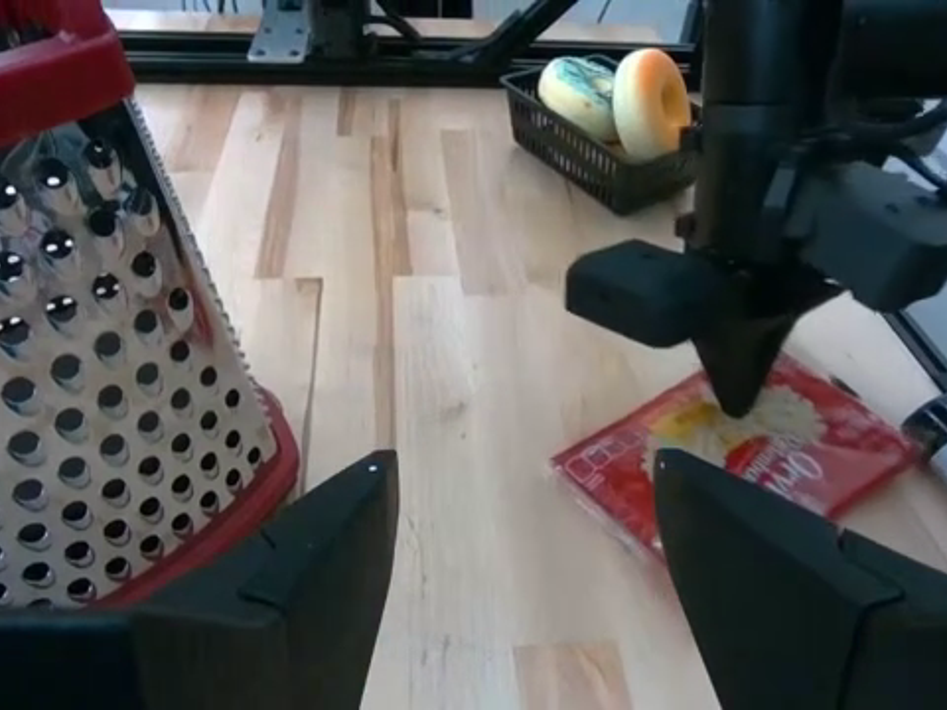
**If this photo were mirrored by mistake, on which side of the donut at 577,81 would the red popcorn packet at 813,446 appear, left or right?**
Left.

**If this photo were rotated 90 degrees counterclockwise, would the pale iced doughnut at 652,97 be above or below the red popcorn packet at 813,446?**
Below.

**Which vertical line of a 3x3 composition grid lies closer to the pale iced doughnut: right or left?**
Right.

